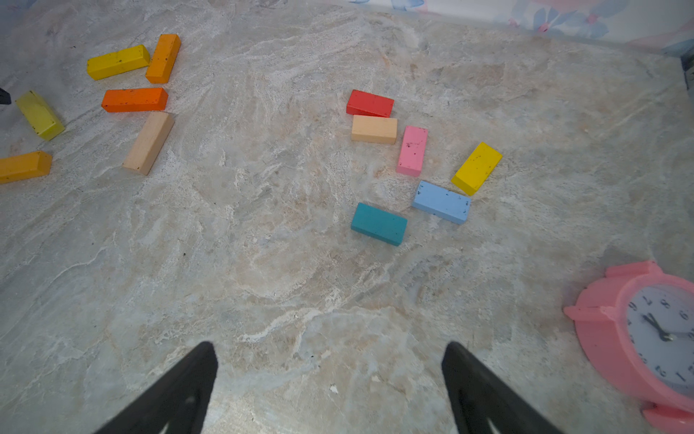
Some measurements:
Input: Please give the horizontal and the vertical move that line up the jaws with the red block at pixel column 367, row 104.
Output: 0.046 meters to the right / 0.067 meters up.
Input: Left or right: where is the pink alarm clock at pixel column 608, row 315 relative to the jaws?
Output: Right.
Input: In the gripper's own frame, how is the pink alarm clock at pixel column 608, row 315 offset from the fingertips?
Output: 0.246 meters to the right / 0.082 meters down / 0.097 meters forward.
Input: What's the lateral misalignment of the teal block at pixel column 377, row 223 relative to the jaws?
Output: 0.050 meters to the right.
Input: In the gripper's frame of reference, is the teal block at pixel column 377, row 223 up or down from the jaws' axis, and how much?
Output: 0.045 meters down.
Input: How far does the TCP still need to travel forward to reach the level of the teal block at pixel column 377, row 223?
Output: 0.188 meters.
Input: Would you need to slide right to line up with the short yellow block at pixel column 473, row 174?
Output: Yes.
